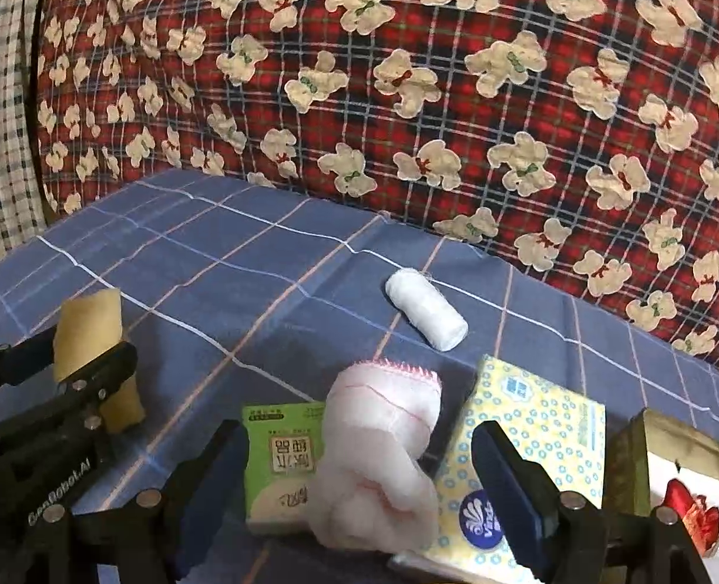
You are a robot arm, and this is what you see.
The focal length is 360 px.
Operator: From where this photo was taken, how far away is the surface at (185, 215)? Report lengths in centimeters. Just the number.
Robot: 39.3
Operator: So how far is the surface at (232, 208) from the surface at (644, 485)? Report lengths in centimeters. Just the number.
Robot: 47.9
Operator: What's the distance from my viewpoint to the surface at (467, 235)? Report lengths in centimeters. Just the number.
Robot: 41.7
